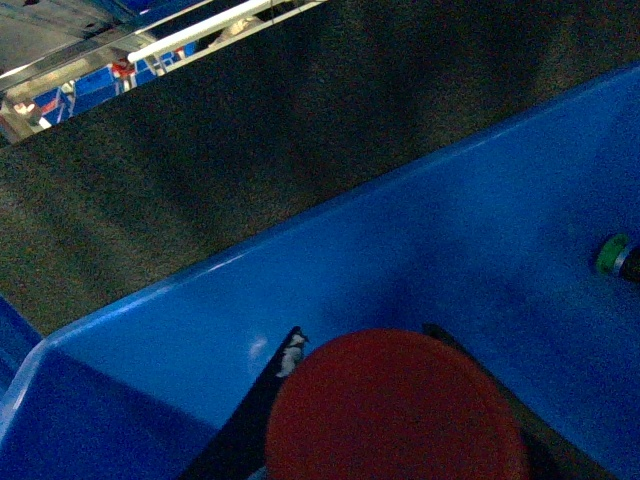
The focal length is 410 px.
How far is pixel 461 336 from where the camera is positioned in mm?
338

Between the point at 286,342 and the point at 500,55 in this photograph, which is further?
the point at 500,55

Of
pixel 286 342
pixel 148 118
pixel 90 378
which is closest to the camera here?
pixel 286 342

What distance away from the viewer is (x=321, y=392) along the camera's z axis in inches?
2.58

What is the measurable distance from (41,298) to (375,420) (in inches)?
9.23

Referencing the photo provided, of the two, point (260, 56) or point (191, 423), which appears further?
point (191, 423)

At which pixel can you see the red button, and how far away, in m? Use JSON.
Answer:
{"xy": [395, 410], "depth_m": 0.064}

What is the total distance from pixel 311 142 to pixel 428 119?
0.072 metres

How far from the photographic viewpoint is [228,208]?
0.233m

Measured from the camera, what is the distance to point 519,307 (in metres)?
0.320

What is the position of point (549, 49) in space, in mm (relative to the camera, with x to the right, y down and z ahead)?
(133, -119, 243)

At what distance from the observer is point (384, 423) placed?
0.062 m

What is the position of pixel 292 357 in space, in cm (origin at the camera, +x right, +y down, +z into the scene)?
(-0.7, 2.2, 7.9)

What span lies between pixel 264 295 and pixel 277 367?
0.175 m

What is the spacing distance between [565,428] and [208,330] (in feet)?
0.839

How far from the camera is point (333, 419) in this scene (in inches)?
2.50

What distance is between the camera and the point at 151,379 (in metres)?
0.239

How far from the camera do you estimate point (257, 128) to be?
0.220m
